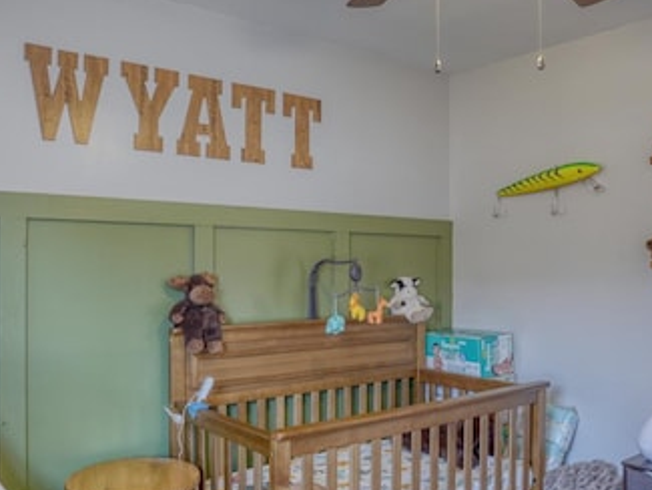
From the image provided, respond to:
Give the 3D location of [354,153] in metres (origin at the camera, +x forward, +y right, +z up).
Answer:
(3.36, 0.14, 0.46)

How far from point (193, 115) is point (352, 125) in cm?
90

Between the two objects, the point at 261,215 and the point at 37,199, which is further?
the point at 261,215

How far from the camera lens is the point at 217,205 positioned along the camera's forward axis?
283cm

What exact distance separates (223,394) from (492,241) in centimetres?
171

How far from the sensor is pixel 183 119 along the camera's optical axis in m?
2.75

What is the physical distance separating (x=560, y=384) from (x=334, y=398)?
3.69 ft

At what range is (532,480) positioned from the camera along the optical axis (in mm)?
2882

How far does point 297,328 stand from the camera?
298 cm

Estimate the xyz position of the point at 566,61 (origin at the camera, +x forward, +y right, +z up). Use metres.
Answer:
(3.25, 1.17, 0.89)

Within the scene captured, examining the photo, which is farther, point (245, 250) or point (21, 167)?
point (245, 250)

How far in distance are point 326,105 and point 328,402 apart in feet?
4.69

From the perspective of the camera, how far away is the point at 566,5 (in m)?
2.77

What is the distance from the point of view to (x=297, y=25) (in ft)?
9.94

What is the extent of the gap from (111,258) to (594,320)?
2.19 metres

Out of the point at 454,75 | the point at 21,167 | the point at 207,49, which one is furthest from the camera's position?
the point at 454,75

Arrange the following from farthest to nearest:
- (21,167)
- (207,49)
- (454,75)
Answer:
(454,75) > (207,49) > (21,167)

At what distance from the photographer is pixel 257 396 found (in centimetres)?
280

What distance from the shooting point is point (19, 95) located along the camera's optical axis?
2.37m

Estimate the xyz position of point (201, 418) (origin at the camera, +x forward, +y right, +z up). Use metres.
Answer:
(2.38, -0.46, -0.64)

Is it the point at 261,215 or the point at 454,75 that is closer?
the point at 261,215

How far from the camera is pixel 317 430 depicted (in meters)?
2.07

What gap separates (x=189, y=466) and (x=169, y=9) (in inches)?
71.3
